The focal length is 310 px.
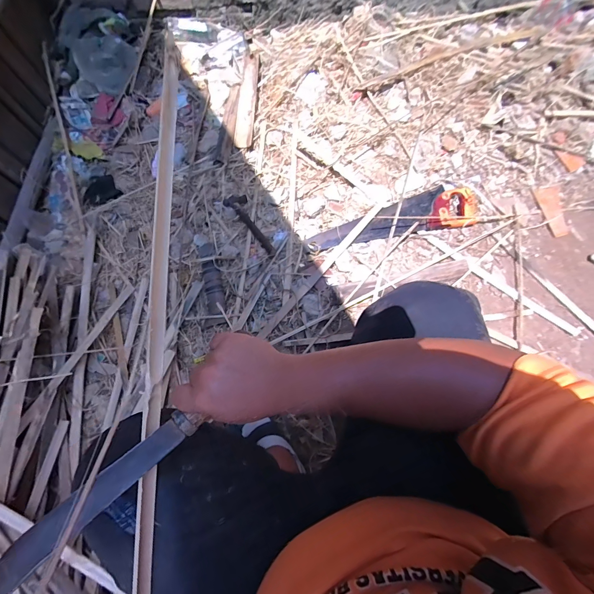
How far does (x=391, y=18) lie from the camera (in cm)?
112.0

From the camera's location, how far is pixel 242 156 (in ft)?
3.169

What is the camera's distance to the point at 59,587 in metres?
0.574

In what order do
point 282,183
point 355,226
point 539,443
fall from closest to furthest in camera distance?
point 539,443 < point 355,226 < point 282,183

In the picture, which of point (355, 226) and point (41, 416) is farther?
point (355, 226)

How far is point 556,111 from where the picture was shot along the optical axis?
101.7 centimetres

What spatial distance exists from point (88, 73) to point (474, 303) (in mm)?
1326

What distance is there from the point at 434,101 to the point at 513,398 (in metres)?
1.045

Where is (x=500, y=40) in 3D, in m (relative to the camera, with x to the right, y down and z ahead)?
(0.719, -0.909, 1.095)

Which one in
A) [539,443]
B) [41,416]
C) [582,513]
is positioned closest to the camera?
[582,513]

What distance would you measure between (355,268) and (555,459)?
2.126 feet

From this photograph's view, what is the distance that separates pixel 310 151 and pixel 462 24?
0.827 meters

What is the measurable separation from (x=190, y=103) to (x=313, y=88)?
0.417 m

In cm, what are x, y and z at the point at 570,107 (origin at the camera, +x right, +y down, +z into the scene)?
(91.5, -63.4, 103.5)

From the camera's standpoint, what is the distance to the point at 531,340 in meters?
0.785

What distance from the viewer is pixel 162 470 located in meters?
0.370

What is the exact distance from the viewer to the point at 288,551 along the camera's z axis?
34.4 centimetres

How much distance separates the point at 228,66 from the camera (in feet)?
3.590

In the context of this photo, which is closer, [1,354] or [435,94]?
[1,354]

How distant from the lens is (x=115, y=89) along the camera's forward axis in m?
1.062

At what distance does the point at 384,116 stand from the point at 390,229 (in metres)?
0.405

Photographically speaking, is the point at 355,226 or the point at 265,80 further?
the point at 265,80

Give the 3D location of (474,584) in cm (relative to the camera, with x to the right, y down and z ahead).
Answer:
(12.4, 20.0, 21.5)
